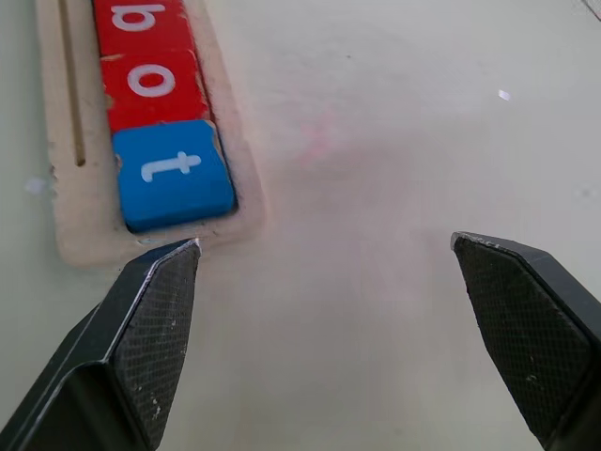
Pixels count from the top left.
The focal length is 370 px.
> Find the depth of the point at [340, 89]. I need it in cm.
Approximately 14.4cm
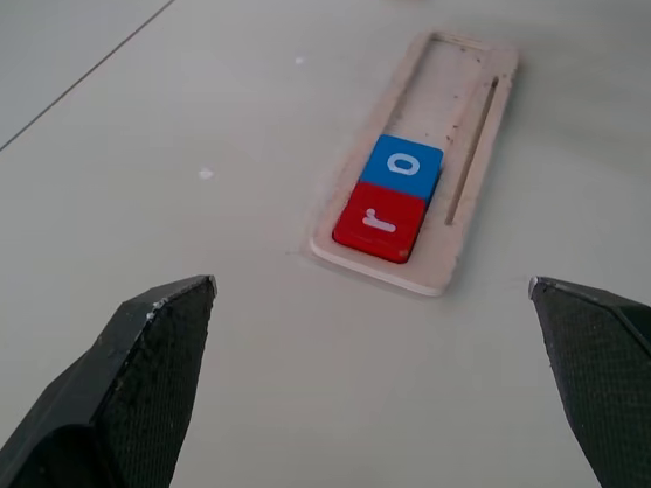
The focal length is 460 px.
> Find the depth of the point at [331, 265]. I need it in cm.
Approximately 18.1cm
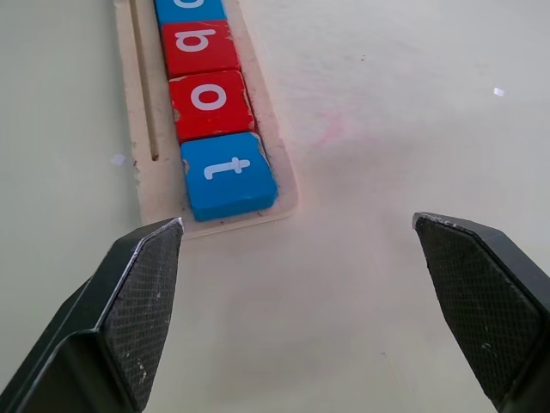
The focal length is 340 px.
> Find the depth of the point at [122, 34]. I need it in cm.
Approximately 15.6cm
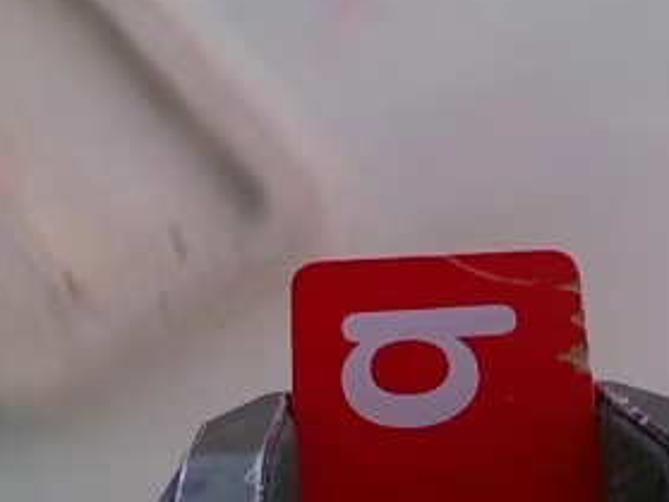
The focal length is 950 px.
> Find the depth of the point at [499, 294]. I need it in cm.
Approximately 10.1cm
